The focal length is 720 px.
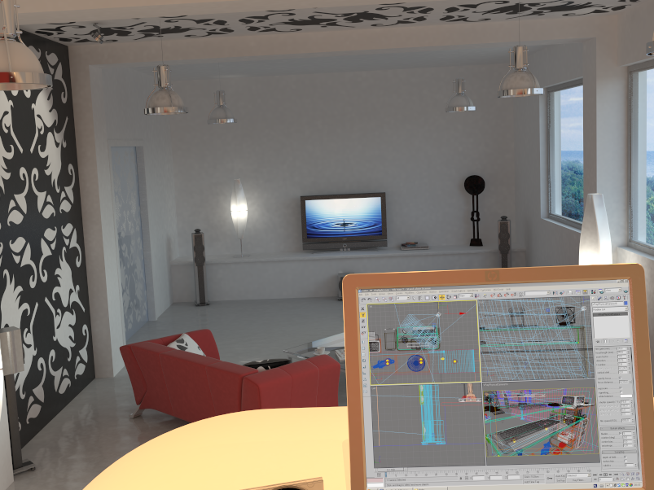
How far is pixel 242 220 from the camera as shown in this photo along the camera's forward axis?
37.6 ft

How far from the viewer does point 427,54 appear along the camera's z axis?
967cm

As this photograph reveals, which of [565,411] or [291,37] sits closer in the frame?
[565,411]

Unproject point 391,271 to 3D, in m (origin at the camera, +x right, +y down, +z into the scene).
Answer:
(1.00, 0.41, 11.28)

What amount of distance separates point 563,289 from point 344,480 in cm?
58

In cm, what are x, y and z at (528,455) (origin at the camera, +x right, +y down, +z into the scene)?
(30, 32, 111)

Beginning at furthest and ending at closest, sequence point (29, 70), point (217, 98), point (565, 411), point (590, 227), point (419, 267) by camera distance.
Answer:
1. point (419, 267)
2. point (217, 98)
3. point (590, 227)
4. point (29, 70)
5. point (565, 411)

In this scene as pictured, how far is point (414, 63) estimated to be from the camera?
10.7m

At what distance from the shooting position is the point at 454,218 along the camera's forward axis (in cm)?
1174

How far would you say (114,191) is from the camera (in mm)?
8889

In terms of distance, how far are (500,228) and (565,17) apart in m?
4.22

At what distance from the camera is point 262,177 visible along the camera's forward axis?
38.4ft

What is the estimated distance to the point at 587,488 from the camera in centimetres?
110

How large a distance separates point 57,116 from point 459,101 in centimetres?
473

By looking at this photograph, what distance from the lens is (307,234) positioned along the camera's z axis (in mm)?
11572

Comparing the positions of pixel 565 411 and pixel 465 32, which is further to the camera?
pixel 465 32

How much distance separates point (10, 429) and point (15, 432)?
0.16 ft

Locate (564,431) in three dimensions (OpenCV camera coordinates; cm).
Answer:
(36, 28, 111)

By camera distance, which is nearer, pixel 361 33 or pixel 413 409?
pixel 413 409

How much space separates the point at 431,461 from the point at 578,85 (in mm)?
8454

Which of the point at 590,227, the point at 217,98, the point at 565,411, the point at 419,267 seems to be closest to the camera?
the point at 565,411

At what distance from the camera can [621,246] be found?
24.4 feet

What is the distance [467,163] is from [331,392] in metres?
6.67
